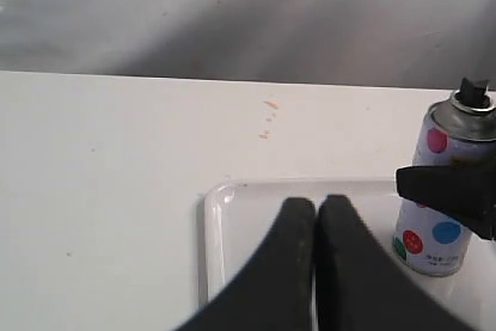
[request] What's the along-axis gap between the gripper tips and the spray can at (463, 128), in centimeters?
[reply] About 29.4 cm.
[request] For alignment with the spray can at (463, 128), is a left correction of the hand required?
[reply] Nope.
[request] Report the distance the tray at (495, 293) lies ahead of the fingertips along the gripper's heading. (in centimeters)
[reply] About 29.4 cm.
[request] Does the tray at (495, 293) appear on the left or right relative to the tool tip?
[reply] Right.
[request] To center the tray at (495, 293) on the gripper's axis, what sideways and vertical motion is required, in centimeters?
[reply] Right 14.5 cm, then down 23.8 cm.
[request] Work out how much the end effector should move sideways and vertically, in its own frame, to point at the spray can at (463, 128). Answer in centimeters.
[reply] Right 10.7 cm, then down 9.4 cm.
